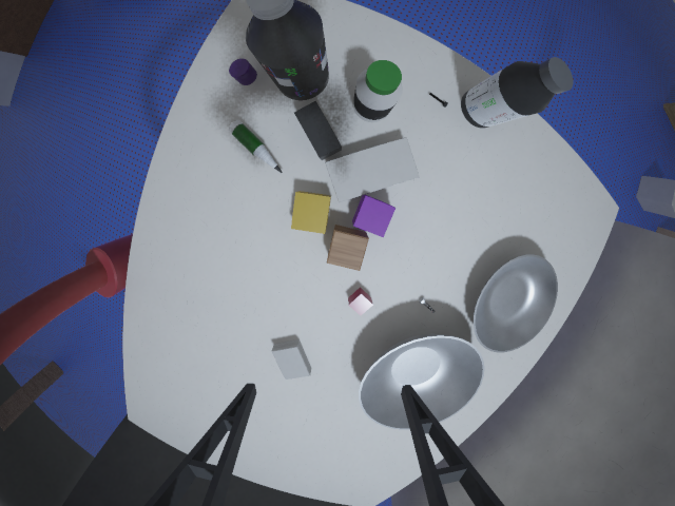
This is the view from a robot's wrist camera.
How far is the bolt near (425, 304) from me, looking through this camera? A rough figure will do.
35 centimeters
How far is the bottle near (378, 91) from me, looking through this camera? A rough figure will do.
20 centimeters
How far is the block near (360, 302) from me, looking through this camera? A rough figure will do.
33 centimeters
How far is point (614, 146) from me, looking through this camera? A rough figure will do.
86 centimeters
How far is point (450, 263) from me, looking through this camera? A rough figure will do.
34 centimeters
